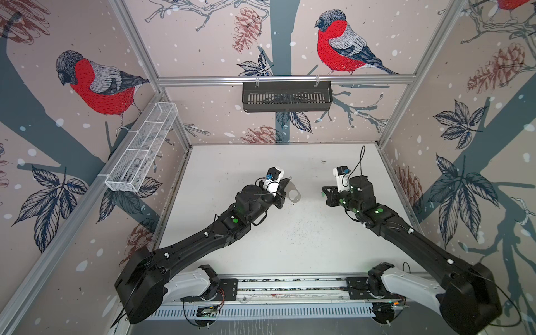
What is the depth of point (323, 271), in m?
0.788
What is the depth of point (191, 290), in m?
0.588
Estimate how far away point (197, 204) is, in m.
0.989
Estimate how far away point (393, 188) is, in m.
1.037
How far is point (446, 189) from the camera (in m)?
0.786
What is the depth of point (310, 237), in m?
0.874
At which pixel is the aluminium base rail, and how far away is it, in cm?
(265, 298), 73.6 cm
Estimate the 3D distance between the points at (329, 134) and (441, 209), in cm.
64.7
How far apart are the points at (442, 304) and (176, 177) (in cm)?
119.8
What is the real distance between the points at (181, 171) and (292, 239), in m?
0.760
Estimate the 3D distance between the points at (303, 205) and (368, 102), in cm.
64.6
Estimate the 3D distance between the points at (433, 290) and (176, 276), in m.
0.642
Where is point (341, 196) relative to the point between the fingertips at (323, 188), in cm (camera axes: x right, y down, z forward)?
3.7, 1.4, -11.6
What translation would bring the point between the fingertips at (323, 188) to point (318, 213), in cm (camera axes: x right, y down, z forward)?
0.6, 13.4, 12.7
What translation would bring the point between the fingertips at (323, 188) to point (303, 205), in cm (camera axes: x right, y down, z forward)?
-5.9, 10.5, 15.1
